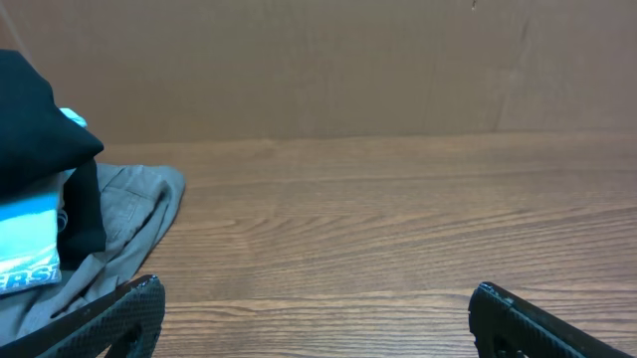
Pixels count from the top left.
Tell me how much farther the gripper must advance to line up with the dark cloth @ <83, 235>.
16.1 centimeters

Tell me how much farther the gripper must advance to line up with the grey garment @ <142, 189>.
26.2 centimeters

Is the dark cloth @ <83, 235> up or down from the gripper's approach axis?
down

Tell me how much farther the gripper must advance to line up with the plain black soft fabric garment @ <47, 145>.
15.2 centimeters

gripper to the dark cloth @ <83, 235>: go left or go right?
left

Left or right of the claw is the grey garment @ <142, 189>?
left

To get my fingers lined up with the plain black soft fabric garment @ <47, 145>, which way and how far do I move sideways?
left by 20.1 centimeters

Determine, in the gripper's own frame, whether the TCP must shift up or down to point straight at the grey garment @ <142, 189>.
down

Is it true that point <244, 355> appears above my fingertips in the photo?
no

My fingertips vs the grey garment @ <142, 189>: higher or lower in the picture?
lower

